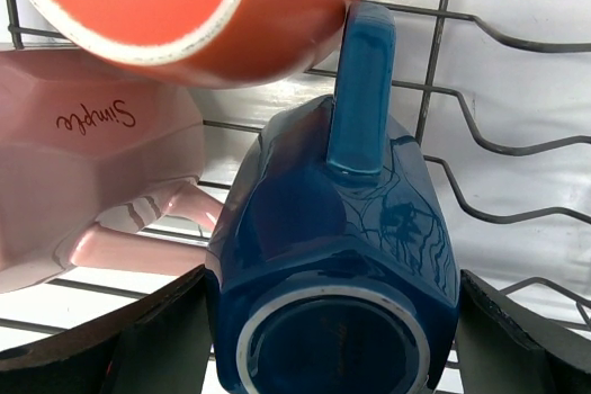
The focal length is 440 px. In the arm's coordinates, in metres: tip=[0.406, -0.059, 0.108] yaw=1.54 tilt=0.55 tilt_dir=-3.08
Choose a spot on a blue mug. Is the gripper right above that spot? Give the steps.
Blue mug: at (333, 245)
Going straight down, the gripper lands at: (336, 276)
Gap right in the image ≈ 0.003 m
Gap up in the image ≈ 0.028 m
Image right, in the arm's axes = (cos(yaw), sin(yaw)) = (cos(1.54), sin(1.54)) = (0.031, 1.000)
Image up, in the arm's axes = (-sin(yaw), cos(yaw)) = (-1.000, 0.031)
Move = gap right * image right + gap up * image up = 0.003 * (0.031, 1.000) + 0.028 * (-1.000, 0.031) = (-0.028, 0.004) m
Target = tip + move = (0.406, -0.059) + (-0.028, 0.004) = (0.378, -0.055) m
Length of the move = sqrt((-0.028)^2 + 0.004^2) = 0.028 m
Lined up (within 0.02 m)? 0.028 >= 0.02, so no
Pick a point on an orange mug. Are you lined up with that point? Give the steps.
Orange mug: at (188, 8)
Going straight down, the gripper lands at: (336, 276)
Gap right in the image ≈ -0.028 m
Gap up in the image ≈ 0.078 m
Image right, in the arm's axes = (cos(yaw), sin(yaw)) = (cos(1.54), sin(1.54)) = (0.031, 1.000)
Image up, in the arm's axes = (-sin(yaw), cos(yaw)) = (-1.000, 0.031)
Move = gap right * image right + gap up * image up = -0.028 * (0.031, 1.000) + 0.078 * (-1.000, 0.031) = (-0.079, -0.026) m
Target = tip + move = (0.406, -0.059) + (-0.079, -0.026) = (0.327, -0.085) m
Length of the move = sqrt((-0.079)^2 + (-0.026)^2) = 0.083 m
Lined up (within 0.02 m)? 0.083 >= 0.02, so no
